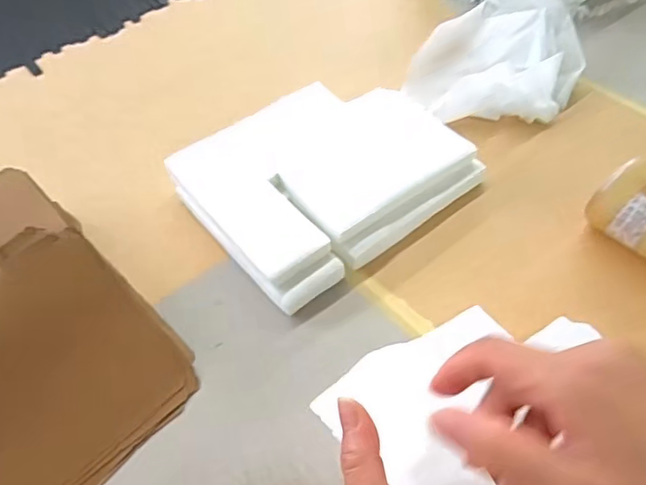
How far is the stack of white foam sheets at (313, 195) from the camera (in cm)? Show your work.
Opposite edges: (222, 248), (427, 110)
Actual size ≈ 23.5 cm
Size in the image = √((427 − 222)² + (248 − 110)²) = 247 px
Focal length ≈ 540 px
Depth = focal length × actual size ÷ size in the image = 540 × 23.5 ÷ 247 = 51.4 cm
